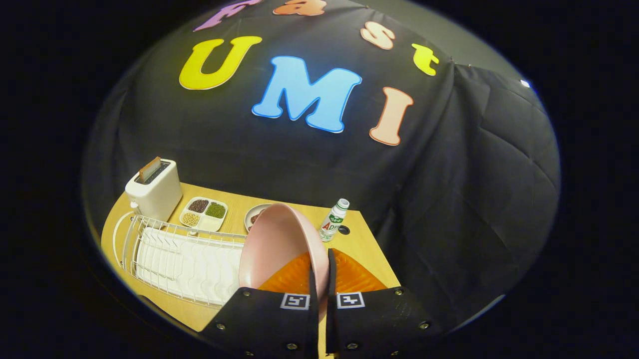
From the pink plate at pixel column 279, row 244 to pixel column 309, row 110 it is 20.8 inches.
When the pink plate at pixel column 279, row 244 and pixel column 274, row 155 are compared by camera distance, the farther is pixel column 274, row 155.
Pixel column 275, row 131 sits 22.1 inches from the camera.
